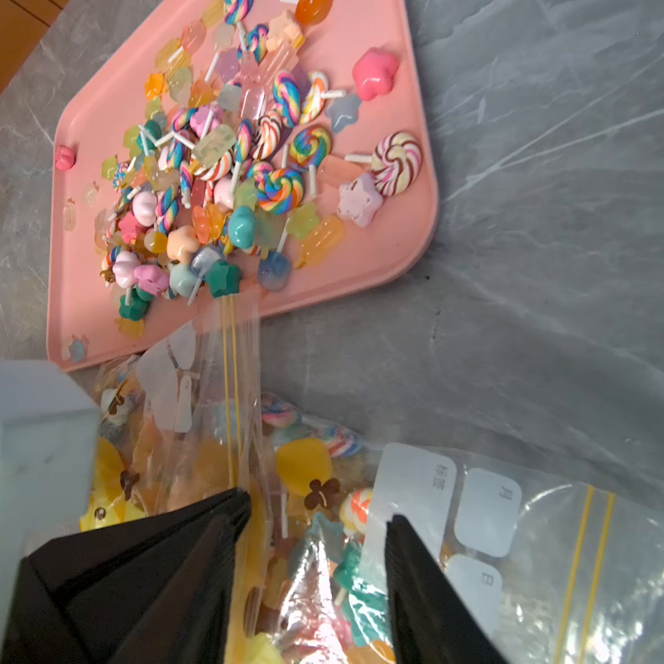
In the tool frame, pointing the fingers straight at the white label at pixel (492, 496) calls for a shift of 69 mm right and 30 mm down.
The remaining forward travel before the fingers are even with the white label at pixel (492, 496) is 37 mm.
